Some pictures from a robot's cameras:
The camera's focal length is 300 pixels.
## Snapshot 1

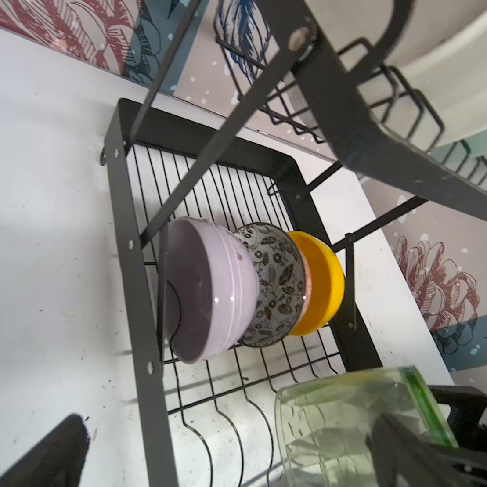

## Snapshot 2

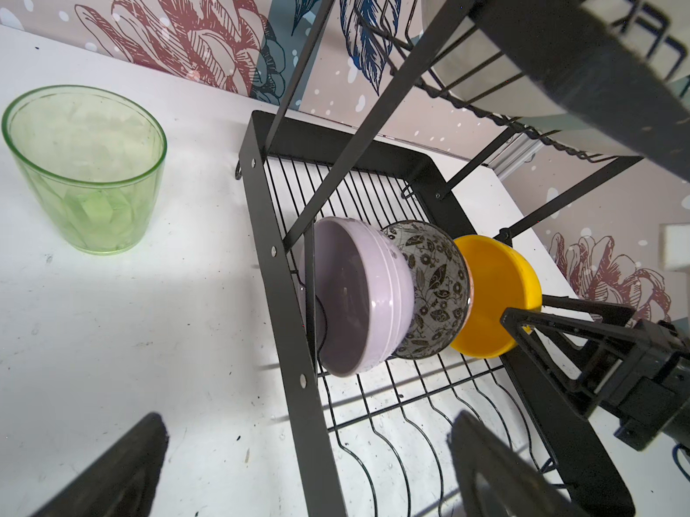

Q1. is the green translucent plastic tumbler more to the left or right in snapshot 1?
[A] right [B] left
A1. [A] right

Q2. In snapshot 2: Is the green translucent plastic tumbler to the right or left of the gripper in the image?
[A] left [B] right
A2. [A] left

